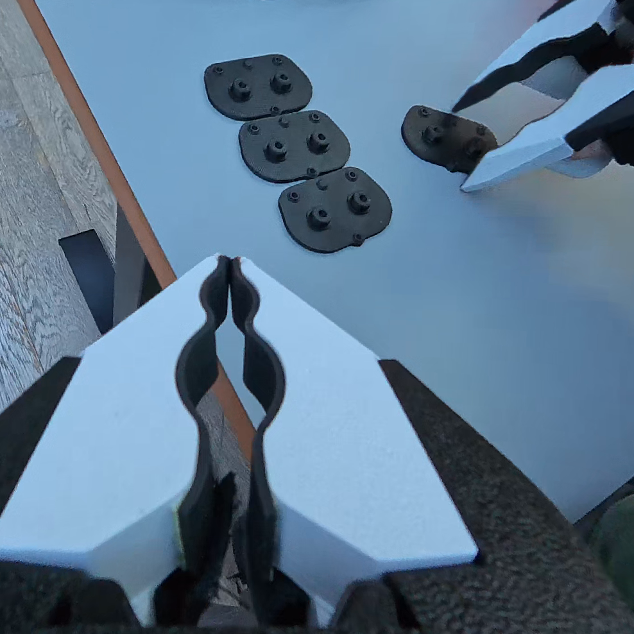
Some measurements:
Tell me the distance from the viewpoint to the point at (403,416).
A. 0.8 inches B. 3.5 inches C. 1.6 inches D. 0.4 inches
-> B
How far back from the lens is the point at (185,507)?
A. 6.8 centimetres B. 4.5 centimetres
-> A
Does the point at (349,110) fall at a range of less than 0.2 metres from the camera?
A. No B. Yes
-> A
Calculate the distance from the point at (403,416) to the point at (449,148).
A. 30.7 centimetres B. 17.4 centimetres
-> A
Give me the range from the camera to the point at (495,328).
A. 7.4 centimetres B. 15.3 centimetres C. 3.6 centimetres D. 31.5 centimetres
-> D
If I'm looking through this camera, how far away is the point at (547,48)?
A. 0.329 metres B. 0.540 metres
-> A
